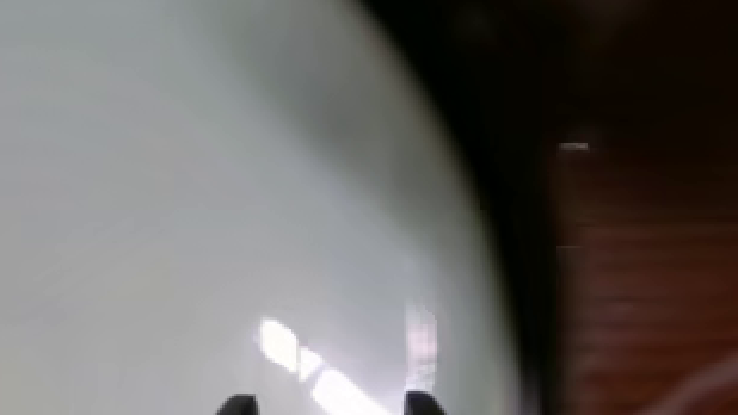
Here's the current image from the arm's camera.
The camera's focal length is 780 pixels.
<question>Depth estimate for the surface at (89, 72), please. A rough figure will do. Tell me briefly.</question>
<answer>The camera is 0.14m from the surface at (89, 72).</answer>
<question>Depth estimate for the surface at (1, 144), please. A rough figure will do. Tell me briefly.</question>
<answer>The camera is 0.14m from the surface at (1, 144).</answer>
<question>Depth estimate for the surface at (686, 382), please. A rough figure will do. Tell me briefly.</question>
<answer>The camera is 0.14m from the surface at (686, 382).</answer>
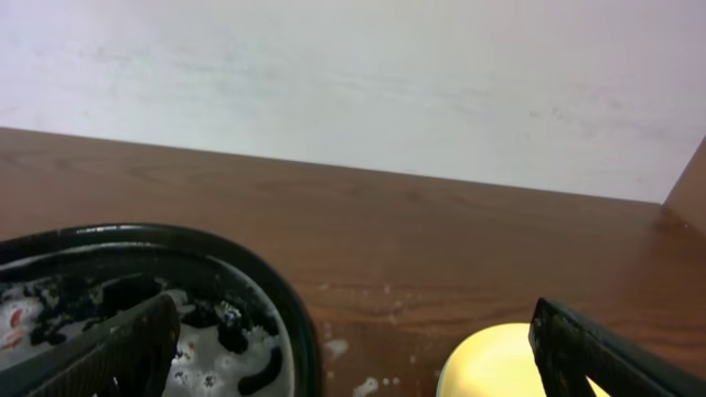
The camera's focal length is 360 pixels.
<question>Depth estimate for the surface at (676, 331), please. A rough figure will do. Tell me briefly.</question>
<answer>The camera is 0.36m from the surface at (676, 331).</answer>
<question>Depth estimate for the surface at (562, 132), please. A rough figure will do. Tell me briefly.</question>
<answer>The camera is 0.59m from the surface at (562, 132).</answer>
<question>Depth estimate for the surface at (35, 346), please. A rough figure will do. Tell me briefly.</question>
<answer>The camera is 0.27m from the surface at (35, 346).</answer>
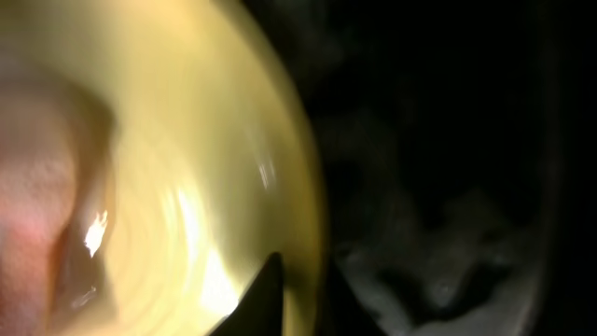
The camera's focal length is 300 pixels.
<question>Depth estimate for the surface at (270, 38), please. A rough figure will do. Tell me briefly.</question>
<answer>The camera is 0.09m from the surface at (270, 38).</answer>
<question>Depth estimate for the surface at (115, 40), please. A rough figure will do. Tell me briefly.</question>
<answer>The camera is 0.09m from the surface at (115, 40).</answer>
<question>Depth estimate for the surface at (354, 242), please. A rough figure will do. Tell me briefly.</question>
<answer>The camera is 0.10m from the surface at (354, 242).</answer>
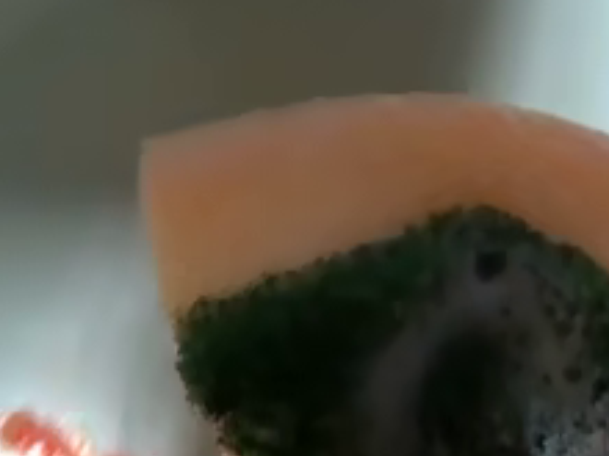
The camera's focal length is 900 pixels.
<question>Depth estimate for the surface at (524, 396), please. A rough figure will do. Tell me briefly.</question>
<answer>The camera is 0.08m from the surface at (524, 396).</answer>
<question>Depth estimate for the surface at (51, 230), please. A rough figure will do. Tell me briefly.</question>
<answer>The camera is 0.11m from the surface at (51, 230).</answer>
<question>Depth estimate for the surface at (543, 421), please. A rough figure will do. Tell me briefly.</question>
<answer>The camera is 0.08m from the surface at (543, 421).</answer>
